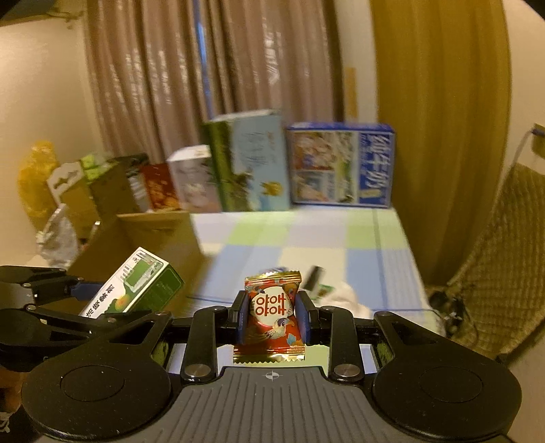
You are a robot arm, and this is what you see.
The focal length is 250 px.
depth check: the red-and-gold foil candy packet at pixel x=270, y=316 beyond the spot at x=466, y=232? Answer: no
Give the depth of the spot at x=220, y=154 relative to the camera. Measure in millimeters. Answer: 649 mm, roughly.
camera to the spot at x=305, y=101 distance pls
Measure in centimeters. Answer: About 138.8 cm.
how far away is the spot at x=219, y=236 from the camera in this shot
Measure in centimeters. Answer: Depth: 66.0 cm.
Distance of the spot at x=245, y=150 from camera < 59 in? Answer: yes
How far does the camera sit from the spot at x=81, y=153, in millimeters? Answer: Close to 1592 mm.
